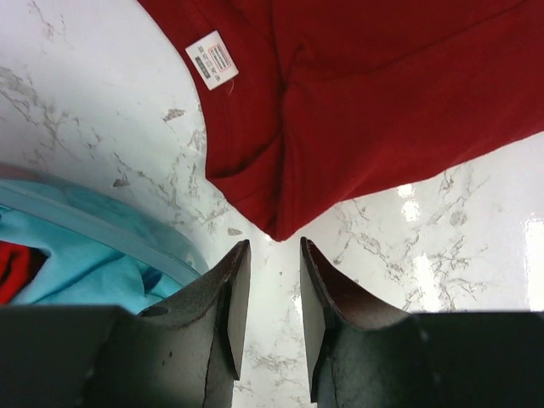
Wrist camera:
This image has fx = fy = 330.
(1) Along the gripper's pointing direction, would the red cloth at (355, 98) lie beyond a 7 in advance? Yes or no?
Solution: no
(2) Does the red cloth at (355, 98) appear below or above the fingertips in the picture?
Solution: above
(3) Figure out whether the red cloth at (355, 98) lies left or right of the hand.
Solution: right
